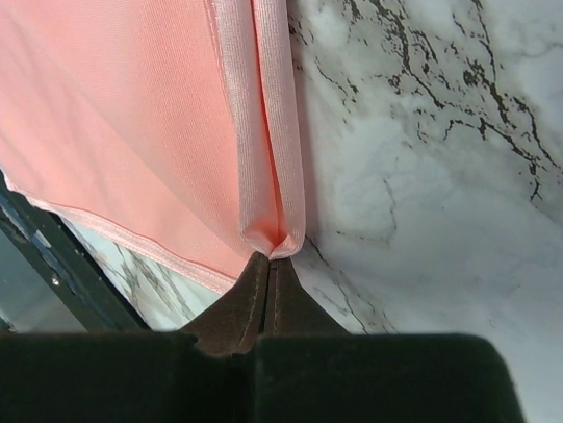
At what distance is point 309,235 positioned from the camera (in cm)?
14.1

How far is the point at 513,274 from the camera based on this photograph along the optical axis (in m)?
0.104

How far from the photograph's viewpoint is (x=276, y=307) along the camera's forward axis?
9.3 centimetres

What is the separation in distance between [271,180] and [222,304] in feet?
0.149

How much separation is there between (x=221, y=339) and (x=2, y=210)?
339 millimetres

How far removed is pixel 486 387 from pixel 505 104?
0.070 meters

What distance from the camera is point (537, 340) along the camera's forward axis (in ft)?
0.362

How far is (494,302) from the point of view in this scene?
112 millimetres

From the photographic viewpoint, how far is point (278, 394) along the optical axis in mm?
31

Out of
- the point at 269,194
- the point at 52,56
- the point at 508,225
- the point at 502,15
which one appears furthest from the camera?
the point at 52,56

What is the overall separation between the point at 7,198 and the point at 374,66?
1.061ft

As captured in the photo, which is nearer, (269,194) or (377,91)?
(377,91)

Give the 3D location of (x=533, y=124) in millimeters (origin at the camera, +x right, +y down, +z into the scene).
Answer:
(52, -18, 82)

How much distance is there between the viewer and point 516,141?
86 mm

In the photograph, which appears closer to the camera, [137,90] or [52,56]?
[137,90]

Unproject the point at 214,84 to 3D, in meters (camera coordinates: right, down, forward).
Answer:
(-0.020, -0.038, 0.121)

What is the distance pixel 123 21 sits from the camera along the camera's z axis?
0.129 meters

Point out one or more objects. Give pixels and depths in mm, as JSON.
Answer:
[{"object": "cloth", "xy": [109, 80], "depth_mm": 150}]
